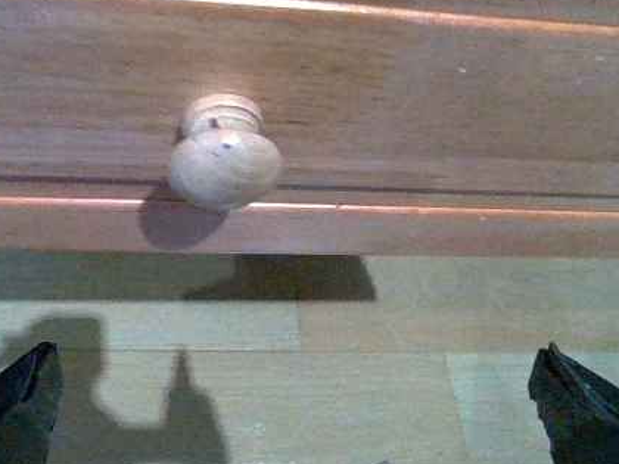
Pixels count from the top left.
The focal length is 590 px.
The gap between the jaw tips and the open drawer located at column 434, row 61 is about 7 cm.
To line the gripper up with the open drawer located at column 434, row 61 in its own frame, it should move 3 cm right and 4 cm up.
